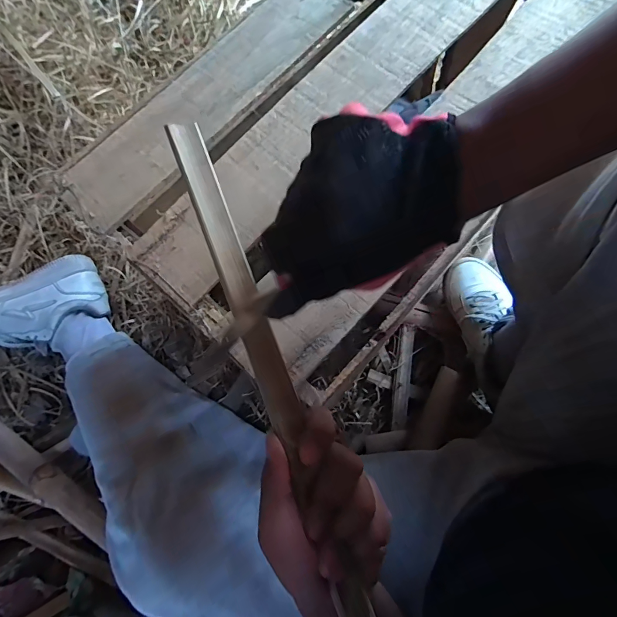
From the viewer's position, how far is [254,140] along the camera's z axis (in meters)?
0.38

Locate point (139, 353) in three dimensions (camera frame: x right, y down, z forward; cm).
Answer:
(-30.3, 8.0, 65.8)

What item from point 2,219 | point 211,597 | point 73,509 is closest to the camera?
point 211,597

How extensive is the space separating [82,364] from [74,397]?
0.06m

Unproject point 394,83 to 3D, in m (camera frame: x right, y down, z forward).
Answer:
(0.090, -0.233, 0.382)

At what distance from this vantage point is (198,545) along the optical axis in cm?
46.6

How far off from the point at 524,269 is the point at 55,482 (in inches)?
28.41

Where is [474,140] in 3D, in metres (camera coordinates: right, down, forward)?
(0.089, -0.090, 0.197)

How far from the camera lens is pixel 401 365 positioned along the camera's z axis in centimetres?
65.6

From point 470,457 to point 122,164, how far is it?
1.688 feet

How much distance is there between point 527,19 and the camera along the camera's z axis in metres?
0.39

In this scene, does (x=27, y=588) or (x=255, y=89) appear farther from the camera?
(x=27, y=588)

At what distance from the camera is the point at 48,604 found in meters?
0.61

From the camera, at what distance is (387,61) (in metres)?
0.39

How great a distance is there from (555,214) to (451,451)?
0.984 ft

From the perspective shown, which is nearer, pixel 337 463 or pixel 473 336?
pixel 337 463

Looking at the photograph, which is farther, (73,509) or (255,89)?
(73,509)

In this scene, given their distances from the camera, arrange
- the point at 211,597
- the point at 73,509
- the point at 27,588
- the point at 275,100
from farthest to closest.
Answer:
the point at 27,588 → the point at 73,509 → the point at 211,597 → the point at 275,100

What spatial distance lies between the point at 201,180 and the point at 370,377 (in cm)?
49.2

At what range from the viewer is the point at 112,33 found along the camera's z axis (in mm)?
708

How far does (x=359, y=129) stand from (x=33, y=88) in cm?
76.2

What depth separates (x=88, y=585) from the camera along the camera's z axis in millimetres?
563

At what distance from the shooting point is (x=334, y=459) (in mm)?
241
